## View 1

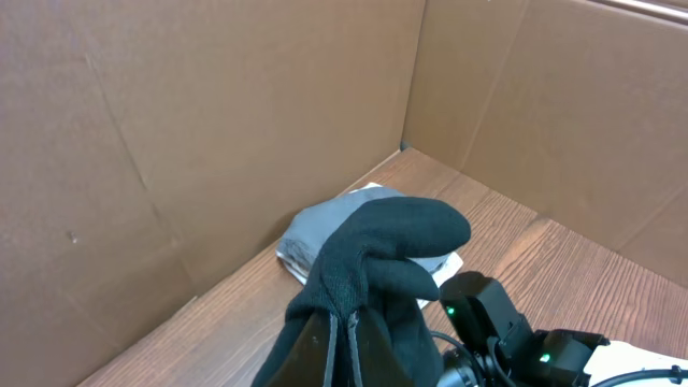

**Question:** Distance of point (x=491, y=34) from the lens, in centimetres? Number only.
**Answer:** 69.7

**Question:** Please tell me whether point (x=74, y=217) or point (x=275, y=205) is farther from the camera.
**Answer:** point (x=275, y=205)

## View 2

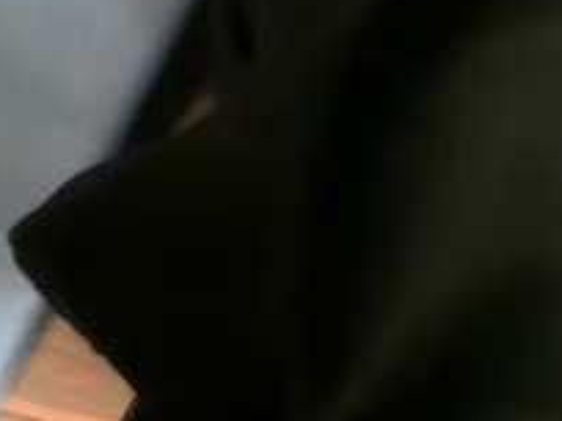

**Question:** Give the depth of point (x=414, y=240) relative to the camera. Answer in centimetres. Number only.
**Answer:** 19.6

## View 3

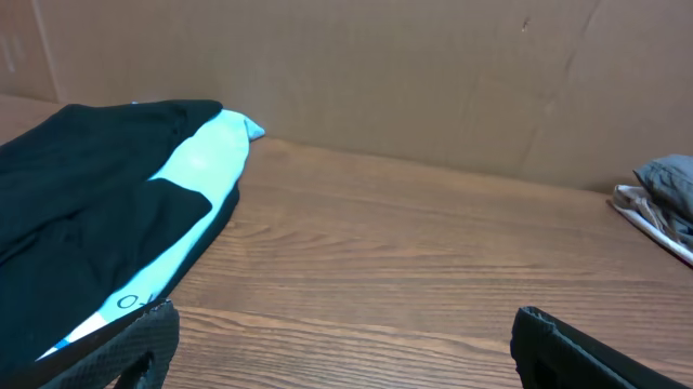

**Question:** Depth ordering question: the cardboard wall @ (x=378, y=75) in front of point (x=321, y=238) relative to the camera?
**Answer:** No

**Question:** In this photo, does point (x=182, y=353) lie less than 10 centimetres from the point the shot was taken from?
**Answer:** No

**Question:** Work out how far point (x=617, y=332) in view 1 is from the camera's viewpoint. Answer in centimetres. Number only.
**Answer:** 62.1

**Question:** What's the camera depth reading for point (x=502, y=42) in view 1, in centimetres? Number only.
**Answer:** 69.0

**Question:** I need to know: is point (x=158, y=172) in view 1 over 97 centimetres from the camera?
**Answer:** No

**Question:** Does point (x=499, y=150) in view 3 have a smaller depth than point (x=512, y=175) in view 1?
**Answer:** Yes

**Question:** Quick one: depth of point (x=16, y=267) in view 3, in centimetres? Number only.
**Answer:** 24.0

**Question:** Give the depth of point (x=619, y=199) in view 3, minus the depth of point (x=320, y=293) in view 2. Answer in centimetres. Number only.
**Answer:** 40.9

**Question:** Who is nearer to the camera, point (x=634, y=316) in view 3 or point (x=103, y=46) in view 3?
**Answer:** point (x=634, y=316) in view 3

